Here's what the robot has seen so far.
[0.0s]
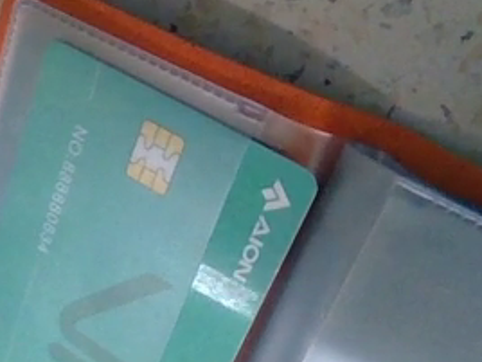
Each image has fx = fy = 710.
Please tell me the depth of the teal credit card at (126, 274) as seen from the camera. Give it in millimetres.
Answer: About 125 mm.
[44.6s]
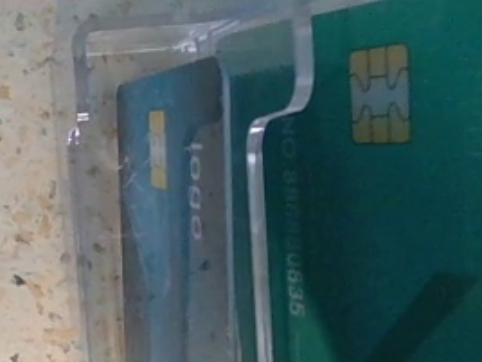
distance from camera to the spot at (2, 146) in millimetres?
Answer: About 123 mm.
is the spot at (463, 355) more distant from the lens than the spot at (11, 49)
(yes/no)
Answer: No.
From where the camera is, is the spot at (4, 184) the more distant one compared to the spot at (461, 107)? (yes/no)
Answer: Yes.
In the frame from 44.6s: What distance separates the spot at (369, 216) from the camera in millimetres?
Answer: About 86 mm.
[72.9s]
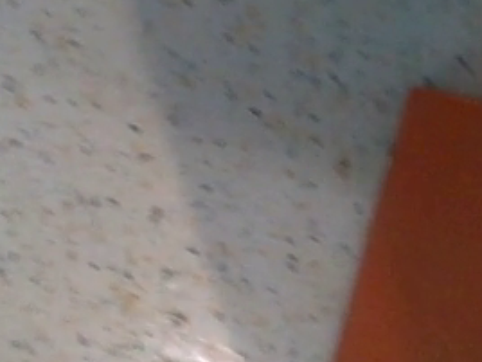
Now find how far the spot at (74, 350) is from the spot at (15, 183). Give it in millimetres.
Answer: About 48 mm.
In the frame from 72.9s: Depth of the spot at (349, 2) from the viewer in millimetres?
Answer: About 153 mm.
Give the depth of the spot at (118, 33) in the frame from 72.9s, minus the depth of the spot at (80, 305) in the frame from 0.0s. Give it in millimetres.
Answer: 40 mm.
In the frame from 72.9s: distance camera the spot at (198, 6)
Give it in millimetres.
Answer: About 164 mm.
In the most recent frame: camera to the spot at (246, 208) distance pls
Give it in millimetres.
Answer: About 166 mm.
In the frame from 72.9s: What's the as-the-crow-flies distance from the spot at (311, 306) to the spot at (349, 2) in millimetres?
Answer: About 68 mm.
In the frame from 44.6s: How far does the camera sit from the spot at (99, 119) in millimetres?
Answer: About 126 mm.
